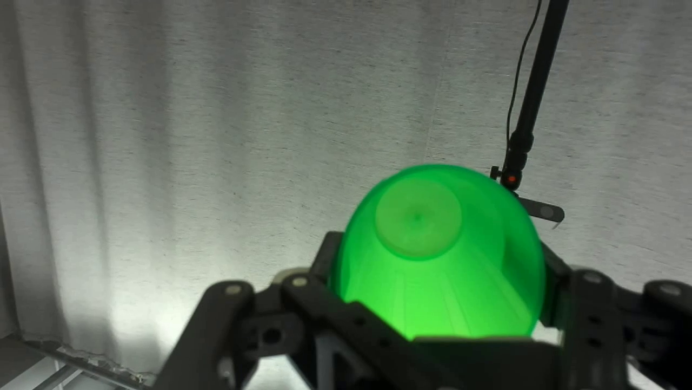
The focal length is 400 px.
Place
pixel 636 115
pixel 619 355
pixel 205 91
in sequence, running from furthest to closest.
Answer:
pixel 205 91
pixel 636 115
pixel 619 355

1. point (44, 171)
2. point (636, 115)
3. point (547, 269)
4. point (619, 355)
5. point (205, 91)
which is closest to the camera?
point (619, 355)

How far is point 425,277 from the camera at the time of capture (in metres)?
0.155

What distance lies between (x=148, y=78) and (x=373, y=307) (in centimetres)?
111.7

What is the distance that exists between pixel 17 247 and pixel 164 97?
0.863 meters

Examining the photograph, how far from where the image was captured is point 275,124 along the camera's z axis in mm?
1011

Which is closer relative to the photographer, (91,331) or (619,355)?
(619,355)

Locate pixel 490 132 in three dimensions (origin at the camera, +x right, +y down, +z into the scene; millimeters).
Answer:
(323, -143, 899)

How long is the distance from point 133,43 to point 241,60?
0.310 m

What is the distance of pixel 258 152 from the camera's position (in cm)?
103.8

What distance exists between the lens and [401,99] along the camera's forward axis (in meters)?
0.921

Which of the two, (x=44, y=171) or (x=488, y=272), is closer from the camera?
(x=488, y=272)

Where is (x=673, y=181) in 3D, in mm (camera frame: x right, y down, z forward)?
(701, -32, 852)

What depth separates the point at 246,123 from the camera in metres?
1.029

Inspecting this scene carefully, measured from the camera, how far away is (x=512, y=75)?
2.815 ft

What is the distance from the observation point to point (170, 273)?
1184mm

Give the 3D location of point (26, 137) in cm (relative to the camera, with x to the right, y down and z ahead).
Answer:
(-99.9, -18.2, 123.7)

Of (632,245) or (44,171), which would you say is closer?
(632,245)

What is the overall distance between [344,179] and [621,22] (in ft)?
2.211

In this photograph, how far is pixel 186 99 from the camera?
1.051 metres

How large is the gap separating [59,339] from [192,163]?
902 millimetres

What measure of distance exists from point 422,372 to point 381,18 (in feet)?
3.025

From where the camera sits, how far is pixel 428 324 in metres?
0.150
